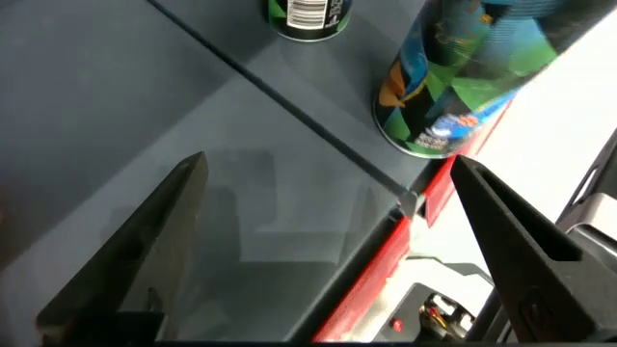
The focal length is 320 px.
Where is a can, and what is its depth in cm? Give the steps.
Position in the image: (307, 20)
Edge pixels: (269, 21), (347, 21)
Size in pixels = 347 − 269 = 78 px
Actual size ≈ 5.6 cm
Distance = focal length × actual size / size in pixels = 320 × 5.6 / 78 = 23.0 cm
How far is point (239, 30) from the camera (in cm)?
22.9
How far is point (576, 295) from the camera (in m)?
0.073
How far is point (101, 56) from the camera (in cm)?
21.2
